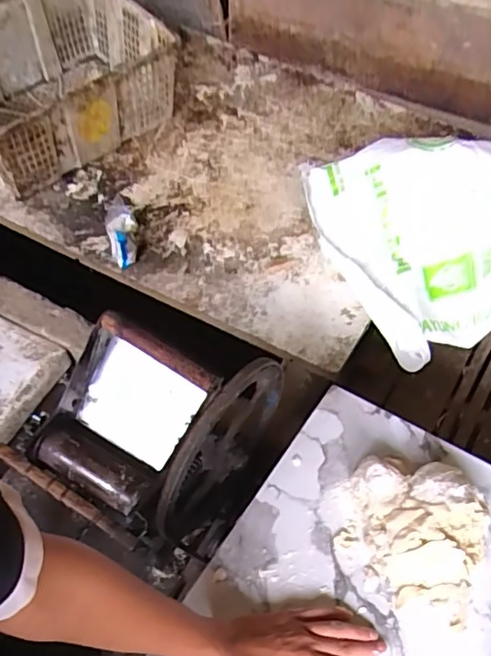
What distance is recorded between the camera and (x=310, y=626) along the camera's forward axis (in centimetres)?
50.9

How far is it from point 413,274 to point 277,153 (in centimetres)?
44.8

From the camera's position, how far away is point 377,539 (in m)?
0.578

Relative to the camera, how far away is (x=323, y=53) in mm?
1501

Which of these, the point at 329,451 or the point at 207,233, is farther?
the point at 207,233

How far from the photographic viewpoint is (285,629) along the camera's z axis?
0.503m

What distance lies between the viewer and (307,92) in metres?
1.468

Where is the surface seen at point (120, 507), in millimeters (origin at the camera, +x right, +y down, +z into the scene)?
(-151, 219, 626)

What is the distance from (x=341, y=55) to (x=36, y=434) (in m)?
1.197

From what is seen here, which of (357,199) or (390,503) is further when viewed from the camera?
(357,199)

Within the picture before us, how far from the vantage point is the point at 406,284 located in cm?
106.9

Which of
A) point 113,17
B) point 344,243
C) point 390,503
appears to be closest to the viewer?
point 390,503

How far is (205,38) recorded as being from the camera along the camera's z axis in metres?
1.581

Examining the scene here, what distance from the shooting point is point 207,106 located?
145.8 cm

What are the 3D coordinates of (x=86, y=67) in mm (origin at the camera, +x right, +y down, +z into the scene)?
(-357, -540, 1460)

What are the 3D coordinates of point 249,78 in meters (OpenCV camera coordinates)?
(0.011, -0.541, 1.517)

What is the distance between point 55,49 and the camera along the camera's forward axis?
1.442 meters

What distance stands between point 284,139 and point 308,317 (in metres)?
0.477

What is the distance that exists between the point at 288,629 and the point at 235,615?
2.73 inches

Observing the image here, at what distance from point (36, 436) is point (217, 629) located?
33.2 centimetres

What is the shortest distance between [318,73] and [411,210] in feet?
1.952

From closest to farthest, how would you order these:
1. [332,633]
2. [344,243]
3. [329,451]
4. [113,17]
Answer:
[332,633] → [329,451] → [344,243] → [113,17]

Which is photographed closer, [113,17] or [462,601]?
[462,601]
